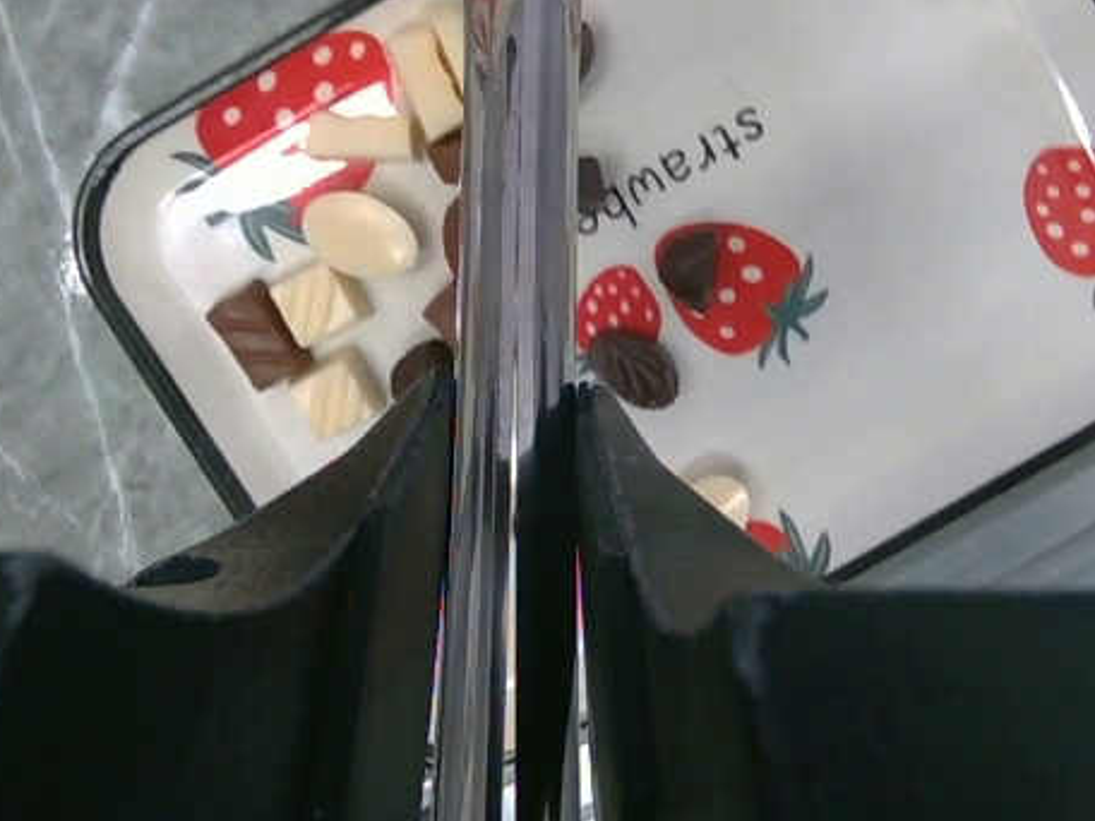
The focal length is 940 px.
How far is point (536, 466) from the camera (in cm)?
12.7
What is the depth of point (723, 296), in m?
0.344
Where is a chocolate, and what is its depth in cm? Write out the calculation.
Location: (248, 320)
Opposite edges: (232, 297), (287, 381)
Size in the image = sqrt((287 - 232)^2 + (381 - 297)^2) = 100 px
True size ≈ 3.4 cm
Depth = focal length * true size / size in the image = 940 * 3.4 / 100 = 32.0 cm
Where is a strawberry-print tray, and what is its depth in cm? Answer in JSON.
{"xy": [865, 97], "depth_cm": 33.7}
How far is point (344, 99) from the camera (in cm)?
32.7
